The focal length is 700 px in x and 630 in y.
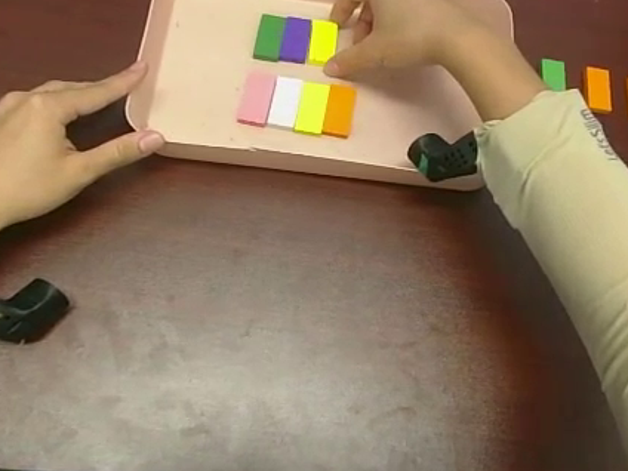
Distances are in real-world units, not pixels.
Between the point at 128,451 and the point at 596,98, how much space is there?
1.471ft

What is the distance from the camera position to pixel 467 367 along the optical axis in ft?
1.518

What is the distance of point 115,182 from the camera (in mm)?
480

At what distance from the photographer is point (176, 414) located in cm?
43.3

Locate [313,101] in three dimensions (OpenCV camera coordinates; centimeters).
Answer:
(0.0, -11.2, 51.3)

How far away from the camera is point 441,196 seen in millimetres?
515

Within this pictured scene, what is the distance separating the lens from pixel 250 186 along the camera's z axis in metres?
0.496

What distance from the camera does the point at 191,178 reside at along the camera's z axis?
49.1 cm

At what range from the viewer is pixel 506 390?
0.469 m

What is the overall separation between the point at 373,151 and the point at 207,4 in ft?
0.605

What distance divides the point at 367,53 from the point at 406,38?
0.132 feet

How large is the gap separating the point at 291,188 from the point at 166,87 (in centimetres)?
12.4

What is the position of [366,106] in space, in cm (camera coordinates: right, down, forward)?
(4.0, -10.9, 51.8)

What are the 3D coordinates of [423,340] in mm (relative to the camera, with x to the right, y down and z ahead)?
(74, 76, 467)

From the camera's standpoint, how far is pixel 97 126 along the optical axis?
0.505 metres

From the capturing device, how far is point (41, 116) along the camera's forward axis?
40.6 centimetres
